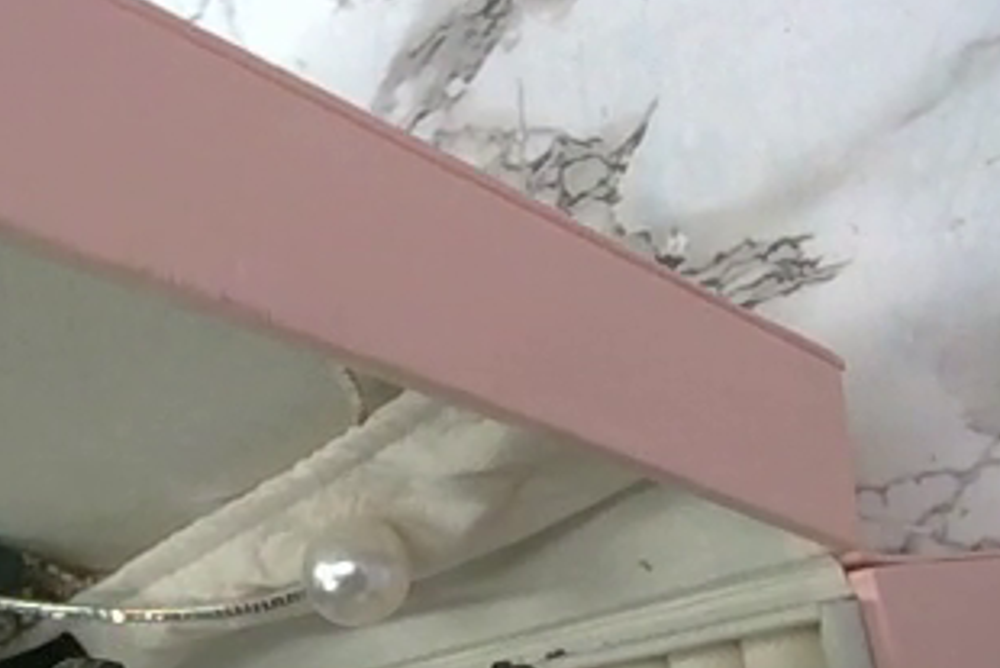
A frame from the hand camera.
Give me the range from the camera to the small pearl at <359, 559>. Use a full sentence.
The camera's distance to the small pearl at <359, 559> comes out to 19.4 cm.
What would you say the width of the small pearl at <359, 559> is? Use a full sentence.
The real-world width of the small pearl at <359, 559> is close to 1.5 cm.
